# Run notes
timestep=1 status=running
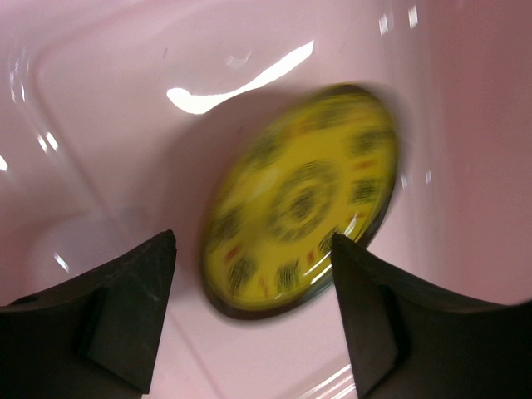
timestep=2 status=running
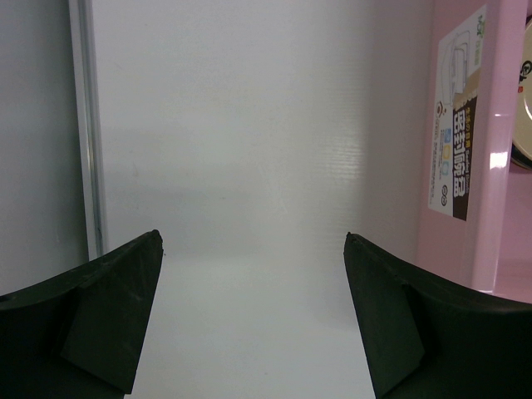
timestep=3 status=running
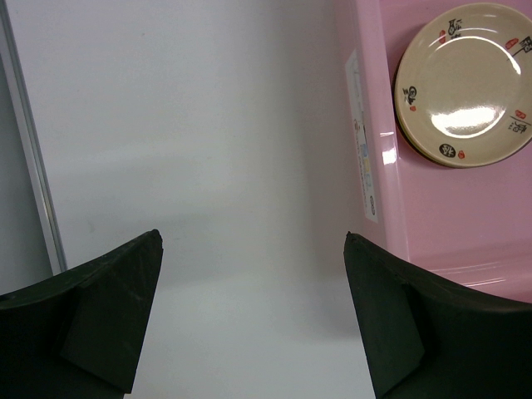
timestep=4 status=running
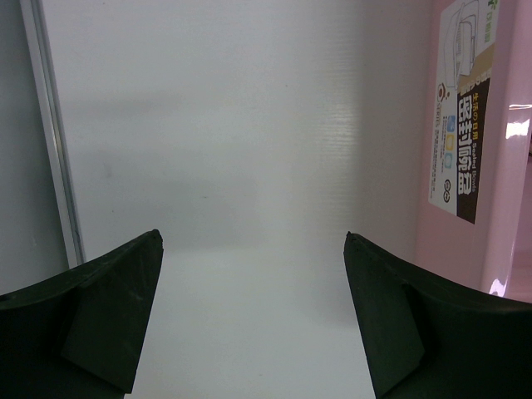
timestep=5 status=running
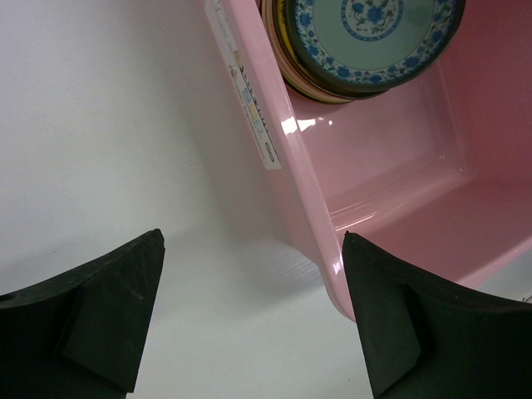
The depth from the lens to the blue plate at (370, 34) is 11.6 in.
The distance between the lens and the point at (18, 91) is 10.5 in.
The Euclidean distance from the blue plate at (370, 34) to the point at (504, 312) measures 11.8 in.
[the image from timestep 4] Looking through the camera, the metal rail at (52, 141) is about 12.3 in away.
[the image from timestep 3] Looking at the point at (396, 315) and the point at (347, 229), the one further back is the point at (347, 229).
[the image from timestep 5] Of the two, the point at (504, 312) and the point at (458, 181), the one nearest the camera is the point at (504, 312).
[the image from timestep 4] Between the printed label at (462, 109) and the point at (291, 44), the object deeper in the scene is the point at (291, 44).
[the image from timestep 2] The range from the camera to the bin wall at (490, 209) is 7.6 in.
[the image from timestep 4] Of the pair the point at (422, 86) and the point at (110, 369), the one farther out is the point at (422, 86).
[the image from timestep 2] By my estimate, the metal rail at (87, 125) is 13.5 in from the camera.
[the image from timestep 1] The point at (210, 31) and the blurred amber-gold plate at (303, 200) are 3.9 in apart.
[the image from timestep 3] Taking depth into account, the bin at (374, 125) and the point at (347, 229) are 6.7 in apart.
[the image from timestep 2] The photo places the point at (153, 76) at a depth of 12.9 in.
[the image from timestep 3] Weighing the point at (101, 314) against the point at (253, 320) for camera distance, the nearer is the point at (101, 314).
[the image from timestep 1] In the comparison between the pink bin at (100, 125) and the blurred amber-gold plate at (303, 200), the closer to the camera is the pink bin.
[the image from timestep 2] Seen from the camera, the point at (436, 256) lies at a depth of 11.4 in.
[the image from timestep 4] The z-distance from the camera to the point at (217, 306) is 13.3 in.
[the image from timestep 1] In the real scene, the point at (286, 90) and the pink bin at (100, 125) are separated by 3.8 in, point to point.
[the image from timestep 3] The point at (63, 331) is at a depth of 2.9 in.
